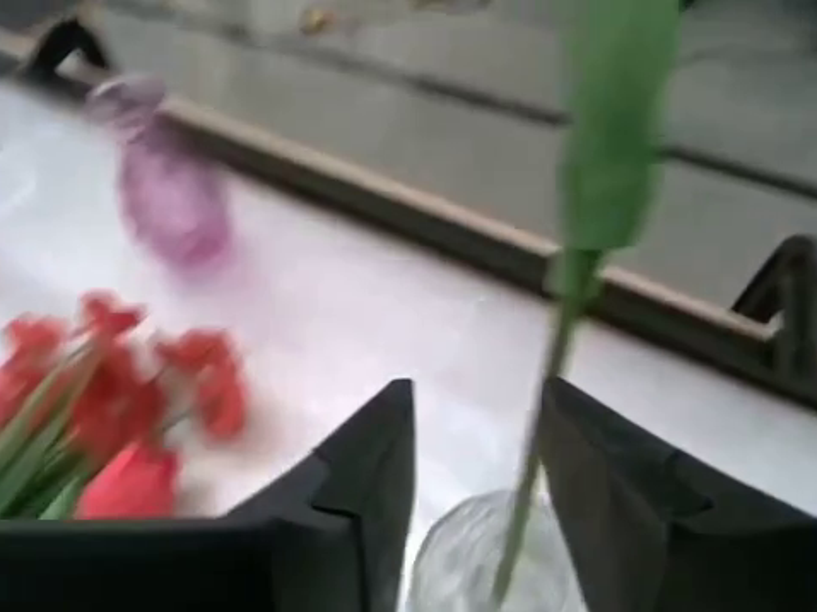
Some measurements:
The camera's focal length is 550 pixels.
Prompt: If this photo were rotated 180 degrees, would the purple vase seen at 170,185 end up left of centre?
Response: No

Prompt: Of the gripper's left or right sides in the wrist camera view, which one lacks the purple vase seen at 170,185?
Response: Right

